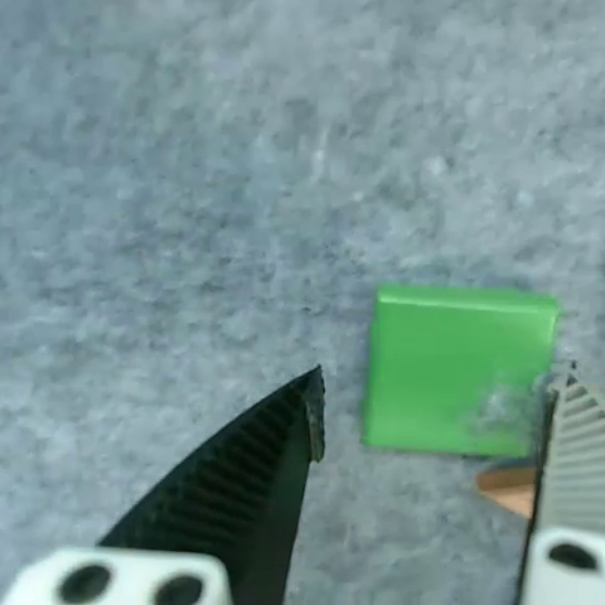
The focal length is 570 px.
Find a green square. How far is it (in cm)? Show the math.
Location: (450, 347)
Edges: (369, 363), (542, 375)
Apparent size = √((542 - 369)² + (375 - 363)²) = 173 px
Physical size ≈ 3.4 cm
Distance = focal length × physical size / apparent size = 570 × 3.4 / 173 = 11.2 cm
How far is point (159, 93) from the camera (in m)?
0.104
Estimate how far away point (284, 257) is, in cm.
11.4
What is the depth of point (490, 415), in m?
0.117
